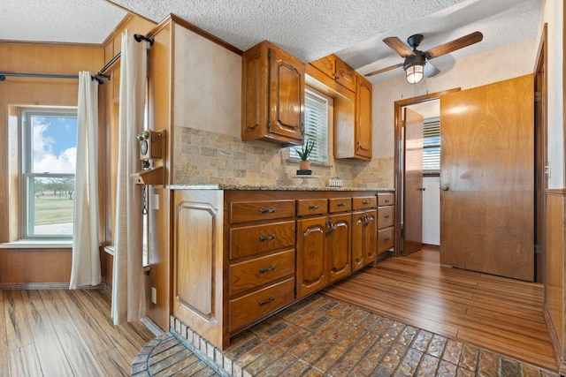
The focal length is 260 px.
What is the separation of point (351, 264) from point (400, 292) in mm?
478

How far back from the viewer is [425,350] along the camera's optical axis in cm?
146

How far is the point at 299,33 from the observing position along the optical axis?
2.11 meters

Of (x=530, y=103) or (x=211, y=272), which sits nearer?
(x=211, y=272)

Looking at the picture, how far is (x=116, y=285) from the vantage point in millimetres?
1812

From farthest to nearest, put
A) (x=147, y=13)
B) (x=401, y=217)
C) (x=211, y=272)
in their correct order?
1. (x=401, y=217)
2. (x=147, y=13)
3. (x=211, y=272)

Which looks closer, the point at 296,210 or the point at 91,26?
the point at 296,210

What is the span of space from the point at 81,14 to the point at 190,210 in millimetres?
2164

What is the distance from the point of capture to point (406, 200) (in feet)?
12.0

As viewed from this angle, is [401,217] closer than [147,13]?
No

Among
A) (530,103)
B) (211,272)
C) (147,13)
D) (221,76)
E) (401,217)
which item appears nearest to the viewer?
(211,272)

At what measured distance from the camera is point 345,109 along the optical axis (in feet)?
11.7

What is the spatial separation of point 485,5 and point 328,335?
2987 mm

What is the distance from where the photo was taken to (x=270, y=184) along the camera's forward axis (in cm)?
264

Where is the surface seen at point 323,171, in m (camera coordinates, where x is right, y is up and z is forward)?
(0.54, 0.22, 3.47)

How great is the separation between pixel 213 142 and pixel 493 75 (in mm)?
3244

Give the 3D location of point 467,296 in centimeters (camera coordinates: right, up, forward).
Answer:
(157, -92, 221)

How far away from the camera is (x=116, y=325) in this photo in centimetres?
190

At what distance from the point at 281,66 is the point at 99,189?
228 cm

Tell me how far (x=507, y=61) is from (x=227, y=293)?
374 cm

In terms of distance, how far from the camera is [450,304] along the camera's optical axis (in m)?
2.05

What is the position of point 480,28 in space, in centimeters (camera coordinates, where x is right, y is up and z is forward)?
(198, 160, 260)

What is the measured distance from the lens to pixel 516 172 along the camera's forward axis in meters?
2.65
